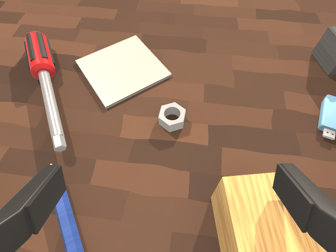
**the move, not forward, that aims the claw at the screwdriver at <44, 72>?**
Left by 4.1in; up by 1.3in

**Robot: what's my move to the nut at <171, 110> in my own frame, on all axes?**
Right by 0.1in; up by 0.2in; forward by 3.2in

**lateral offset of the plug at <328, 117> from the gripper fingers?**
Right by 4.8in

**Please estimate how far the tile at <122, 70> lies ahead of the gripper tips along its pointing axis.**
4.8in

